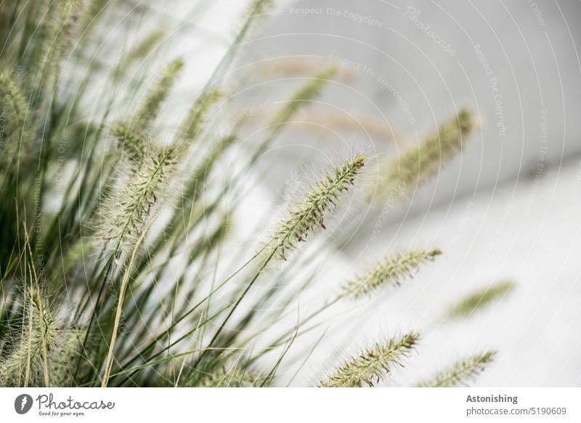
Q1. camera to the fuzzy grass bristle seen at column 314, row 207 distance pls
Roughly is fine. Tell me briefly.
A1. 0.48 meters.

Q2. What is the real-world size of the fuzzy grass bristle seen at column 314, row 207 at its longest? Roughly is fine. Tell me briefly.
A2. It's about 0.09 meters long.

